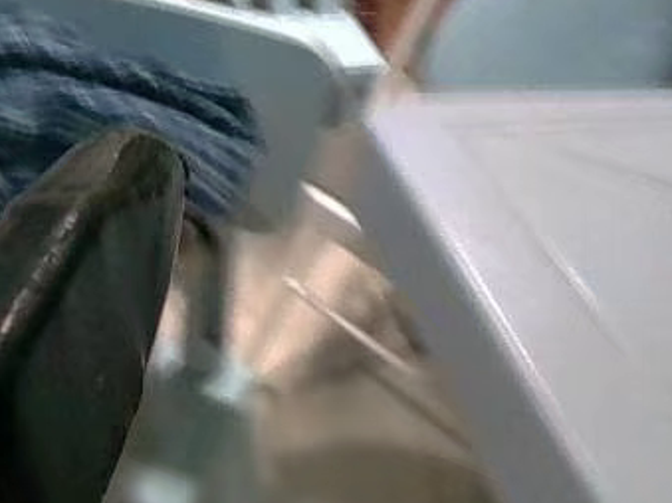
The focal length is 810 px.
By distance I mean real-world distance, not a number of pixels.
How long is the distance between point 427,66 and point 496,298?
74.7 cm

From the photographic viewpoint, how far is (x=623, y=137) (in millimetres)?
319

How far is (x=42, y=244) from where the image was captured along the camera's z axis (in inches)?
2.81

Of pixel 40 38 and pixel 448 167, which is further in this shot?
pixel 40 38

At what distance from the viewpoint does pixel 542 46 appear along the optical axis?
0.854 metres

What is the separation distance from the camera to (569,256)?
25.6 centimetres

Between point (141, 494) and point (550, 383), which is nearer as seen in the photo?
point (550, 383)

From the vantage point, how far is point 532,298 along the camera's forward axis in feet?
0.784

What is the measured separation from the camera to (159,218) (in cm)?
9.2

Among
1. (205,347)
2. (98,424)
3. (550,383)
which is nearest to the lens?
(98,424)

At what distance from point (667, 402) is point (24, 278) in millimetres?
188

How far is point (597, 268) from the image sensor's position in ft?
0.831

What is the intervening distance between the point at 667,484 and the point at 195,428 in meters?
0.641

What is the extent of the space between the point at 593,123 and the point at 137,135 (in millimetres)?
264

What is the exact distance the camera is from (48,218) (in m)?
0.074

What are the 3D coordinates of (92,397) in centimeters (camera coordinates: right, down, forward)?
(-2.3, 1.3, 7.8)

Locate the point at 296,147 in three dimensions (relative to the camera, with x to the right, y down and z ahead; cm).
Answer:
(-3.2, -8.7, 66.7)

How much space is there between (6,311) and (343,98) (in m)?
0.624

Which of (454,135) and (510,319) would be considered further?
(454,135)

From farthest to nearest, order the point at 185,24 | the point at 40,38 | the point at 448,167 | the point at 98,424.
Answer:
the point at 185,24 > the point at 40,38 > the point at 448,167 > the point at 98,424

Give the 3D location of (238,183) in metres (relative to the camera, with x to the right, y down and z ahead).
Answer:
(-0.056, -0.040, 0.474)

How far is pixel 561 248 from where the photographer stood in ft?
0.847

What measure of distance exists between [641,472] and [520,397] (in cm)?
3.6
